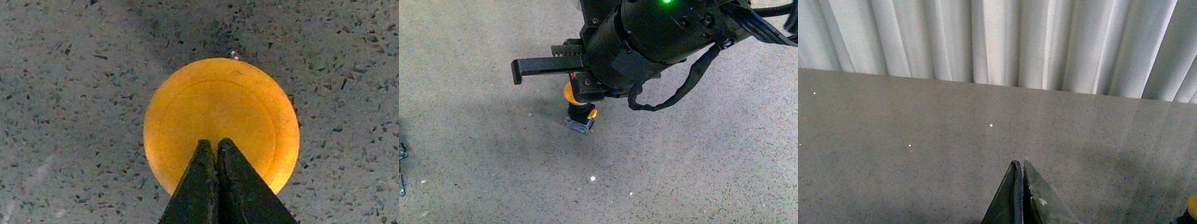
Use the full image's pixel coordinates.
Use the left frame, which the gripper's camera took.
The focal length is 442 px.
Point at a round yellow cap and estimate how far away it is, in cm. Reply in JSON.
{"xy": [220, 103], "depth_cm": 10.4}
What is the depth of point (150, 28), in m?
0.186
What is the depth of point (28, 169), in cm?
19.6
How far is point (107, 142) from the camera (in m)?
0.188
